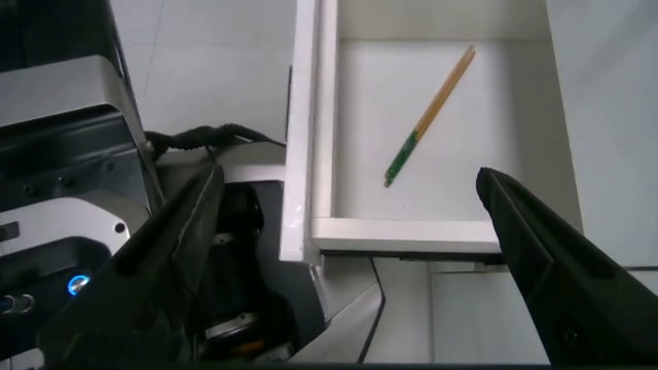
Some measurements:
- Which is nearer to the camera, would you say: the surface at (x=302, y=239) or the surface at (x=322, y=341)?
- the surface at (x=302, y=239)
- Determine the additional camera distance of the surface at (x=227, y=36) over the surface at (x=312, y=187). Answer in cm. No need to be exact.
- approximately 68 centimetres
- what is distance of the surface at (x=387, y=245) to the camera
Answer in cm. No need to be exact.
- approximately 33 centimetres
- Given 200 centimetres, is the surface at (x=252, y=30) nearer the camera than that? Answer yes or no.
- yes
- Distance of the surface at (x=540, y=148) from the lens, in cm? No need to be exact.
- approximately 43 centimetres
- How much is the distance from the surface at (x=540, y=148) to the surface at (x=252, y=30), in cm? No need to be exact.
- approximately 84 centimetres
